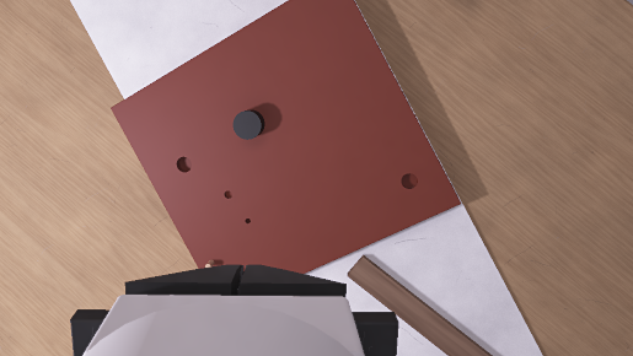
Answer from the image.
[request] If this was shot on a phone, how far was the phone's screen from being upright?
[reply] 77 deg
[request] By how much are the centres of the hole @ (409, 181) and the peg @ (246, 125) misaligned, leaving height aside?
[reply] 5.2 inches
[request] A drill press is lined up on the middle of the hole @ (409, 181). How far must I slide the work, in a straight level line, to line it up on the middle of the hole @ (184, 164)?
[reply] 7.2 inches
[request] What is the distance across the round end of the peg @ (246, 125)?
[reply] 0.9 inches
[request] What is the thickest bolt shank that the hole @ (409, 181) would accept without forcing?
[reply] 0.5 inches
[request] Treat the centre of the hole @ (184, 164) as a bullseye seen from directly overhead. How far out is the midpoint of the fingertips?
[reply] 4.1 inches
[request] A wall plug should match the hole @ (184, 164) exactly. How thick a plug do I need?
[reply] 0.5 inches
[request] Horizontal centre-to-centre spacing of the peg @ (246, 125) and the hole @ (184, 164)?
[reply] 2.7 inches
